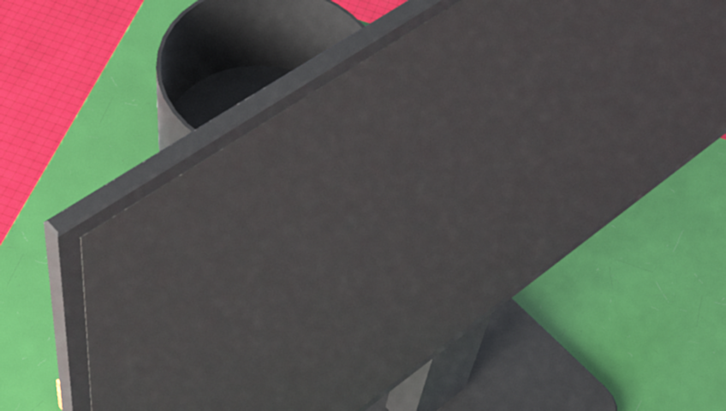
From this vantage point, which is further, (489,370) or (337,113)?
(489,370)

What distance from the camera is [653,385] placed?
111.0 centimetres

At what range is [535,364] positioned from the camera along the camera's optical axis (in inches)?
43.20

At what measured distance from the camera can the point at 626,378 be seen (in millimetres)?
1111

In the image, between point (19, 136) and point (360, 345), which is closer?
point (360, 345)

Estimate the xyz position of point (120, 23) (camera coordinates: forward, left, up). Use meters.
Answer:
(2.306, 0.371, 0.278)

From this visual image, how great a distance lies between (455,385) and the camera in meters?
1.057

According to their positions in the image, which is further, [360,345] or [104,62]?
[104,62]

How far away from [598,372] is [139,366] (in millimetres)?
552

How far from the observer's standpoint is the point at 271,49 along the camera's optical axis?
1222 mm

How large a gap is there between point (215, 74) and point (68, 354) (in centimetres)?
66.8

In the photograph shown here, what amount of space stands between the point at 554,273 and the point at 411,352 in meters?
0.293

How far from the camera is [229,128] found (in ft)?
1.796

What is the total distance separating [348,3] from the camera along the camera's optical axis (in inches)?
93.88

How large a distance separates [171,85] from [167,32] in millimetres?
62

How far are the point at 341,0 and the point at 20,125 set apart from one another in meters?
0.547

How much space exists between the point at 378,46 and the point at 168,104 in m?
0.523

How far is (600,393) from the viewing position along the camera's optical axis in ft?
3.574

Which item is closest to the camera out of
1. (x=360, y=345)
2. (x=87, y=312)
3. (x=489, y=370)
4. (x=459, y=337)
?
(x=87, y=312)

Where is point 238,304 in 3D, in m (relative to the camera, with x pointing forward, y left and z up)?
(0.660, 0.055, -0.043)

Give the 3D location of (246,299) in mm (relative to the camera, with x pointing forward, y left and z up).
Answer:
(663, 51, -41)

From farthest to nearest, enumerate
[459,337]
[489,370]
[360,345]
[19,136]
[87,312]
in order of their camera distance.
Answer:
1. [19,136]
2. [489,370]
3. [459,337]
4. [360,345]
5. [87,312]

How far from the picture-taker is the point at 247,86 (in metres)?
1.223
